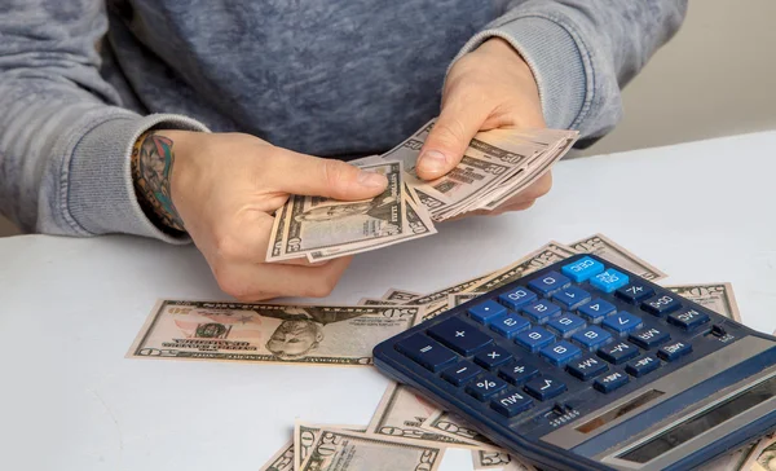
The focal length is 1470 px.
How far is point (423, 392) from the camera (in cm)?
68.0
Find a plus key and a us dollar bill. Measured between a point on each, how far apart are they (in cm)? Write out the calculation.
Plus key: pixel (459, 337), depth ≈ 69.4 cm
Us dollar bill: pixel (269, 331), depth ≈ 76.3 cm
Offset across the image ≈ 9.5 cm
Depth offset = 76.3 − 69.4 = 6.9 cm
Distance = √(offset across the image² + depth offset²) = √(9.5² + 6.9²) = 11.7 cm
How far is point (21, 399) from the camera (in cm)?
72.6
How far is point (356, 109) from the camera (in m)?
1.03
